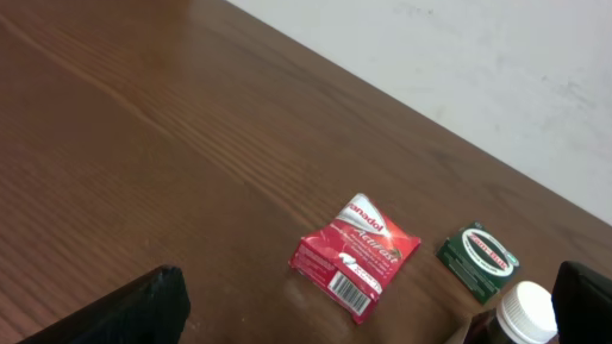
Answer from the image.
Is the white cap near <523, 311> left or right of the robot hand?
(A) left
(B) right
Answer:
B
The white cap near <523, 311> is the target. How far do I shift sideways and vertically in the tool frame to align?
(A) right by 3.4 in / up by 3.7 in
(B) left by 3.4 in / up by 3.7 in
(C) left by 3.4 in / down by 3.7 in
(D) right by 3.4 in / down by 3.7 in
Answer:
D
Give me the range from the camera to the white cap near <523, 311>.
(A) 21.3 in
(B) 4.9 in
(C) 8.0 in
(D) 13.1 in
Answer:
C
